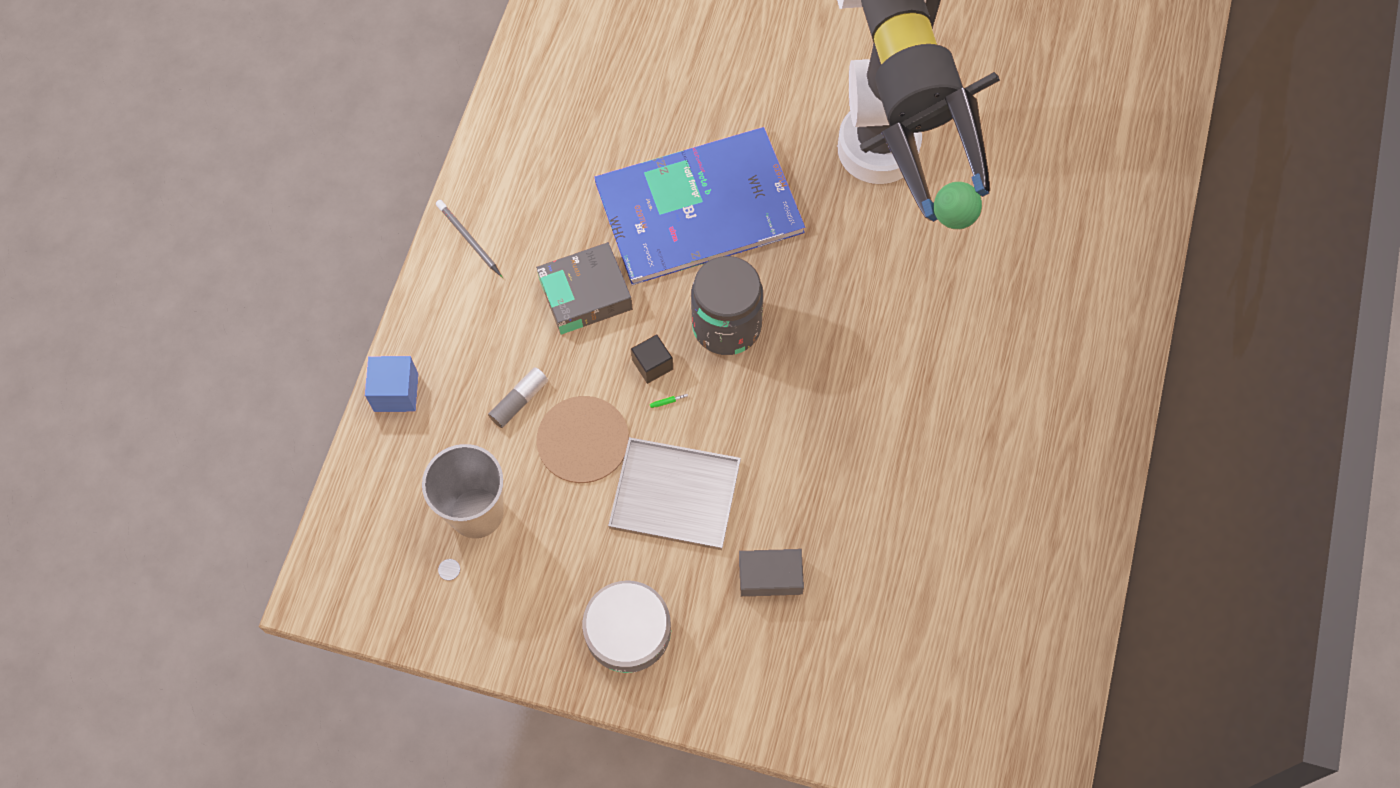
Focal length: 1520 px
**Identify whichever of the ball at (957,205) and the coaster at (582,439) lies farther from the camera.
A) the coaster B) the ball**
A)

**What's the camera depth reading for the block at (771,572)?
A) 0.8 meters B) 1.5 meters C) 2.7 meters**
B)

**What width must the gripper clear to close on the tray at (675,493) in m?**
0.1 meters

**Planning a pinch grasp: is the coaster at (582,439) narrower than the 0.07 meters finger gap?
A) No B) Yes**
A)

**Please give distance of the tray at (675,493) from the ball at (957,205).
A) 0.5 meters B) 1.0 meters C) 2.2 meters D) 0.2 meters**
A)

